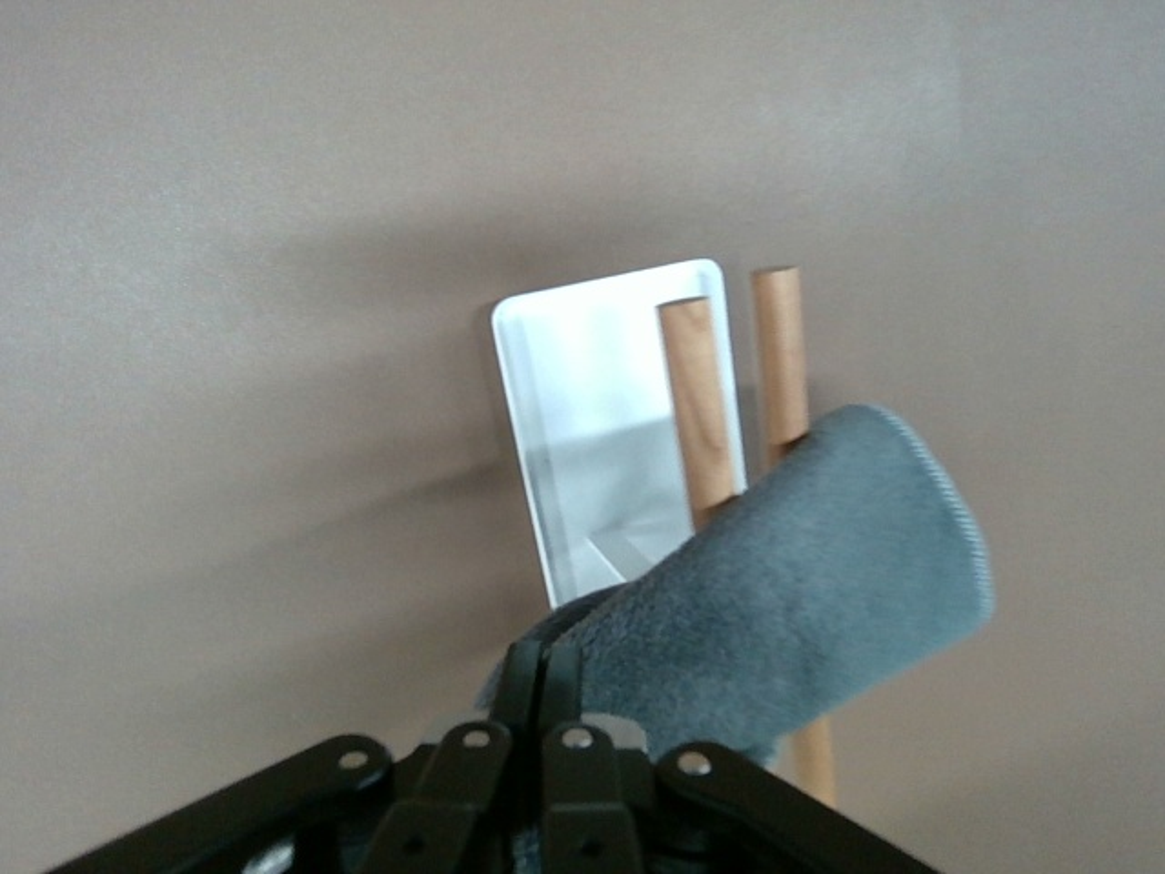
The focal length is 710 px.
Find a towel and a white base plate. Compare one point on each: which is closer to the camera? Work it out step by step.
Towel: at (801, 601), depth ≈ 18.3 cm
White base plate: at (583, 394), depth ≈ 32.0 cm
Compare the depths: 18.3 < 32.0
Answer: towel
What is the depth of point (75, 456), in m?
0.273
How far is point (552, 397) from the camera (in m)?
0.316
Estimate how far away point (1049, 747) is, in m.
0.479
